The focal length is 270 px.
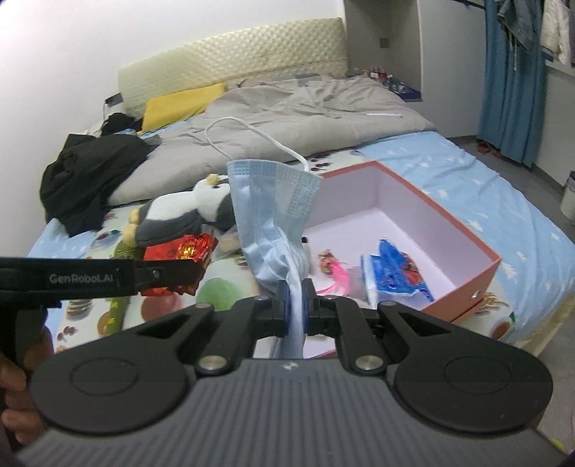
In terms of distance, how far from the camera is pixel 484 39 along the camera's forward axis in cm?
135.3

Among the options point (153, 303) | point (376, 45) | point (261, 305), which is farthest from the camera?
point (376, 45)

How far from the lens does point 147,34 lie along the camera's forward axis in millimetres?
1471

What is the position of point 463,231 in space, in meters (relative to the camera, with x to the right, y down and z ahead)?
(0.249, 0.013, 0.331)

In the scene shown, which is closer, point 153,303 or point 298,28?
point 153,303

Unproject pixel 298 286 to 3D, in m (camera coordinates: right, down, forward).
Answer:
(0.003, 0.034, 0.138)

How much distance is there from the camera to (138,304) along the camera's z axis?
1.503 ft

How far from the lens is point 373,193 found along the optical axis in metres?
0.569

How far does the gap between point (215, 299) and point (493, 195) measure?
0.711 meters

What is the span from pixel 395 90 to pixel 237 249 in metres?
1.776

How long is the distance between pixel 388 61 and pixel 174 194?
6.904 ft

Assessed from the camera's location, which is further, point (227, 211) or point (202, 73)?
point (202, 73)

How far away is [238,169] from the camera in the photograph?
0.160 metres

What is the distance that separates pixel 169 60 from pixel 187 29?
28.9 cm

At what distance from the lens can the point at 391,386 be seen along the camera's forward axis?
0.157 feet

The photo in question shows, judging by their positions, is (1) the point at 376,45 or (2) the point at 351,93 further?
(1) the point at 376,45

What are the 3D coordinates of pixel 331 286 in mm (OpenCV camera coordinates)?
(63, 104, 419)

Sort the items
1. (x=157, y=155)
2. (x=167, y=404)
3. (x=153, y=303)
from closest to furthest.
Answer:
(x=167, y=404)
(x=153, y=303)
(x=157, y=155)

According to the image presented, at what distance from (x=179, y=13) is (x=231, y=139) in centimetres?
157.8

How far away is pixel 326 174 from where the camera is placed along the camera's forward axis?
0.517m

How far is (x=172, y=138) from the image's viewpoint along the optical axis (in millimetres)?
1071

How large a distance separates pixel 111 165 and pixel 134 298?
58.8cm

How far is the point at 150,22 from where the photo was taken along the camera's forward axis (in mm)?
1422
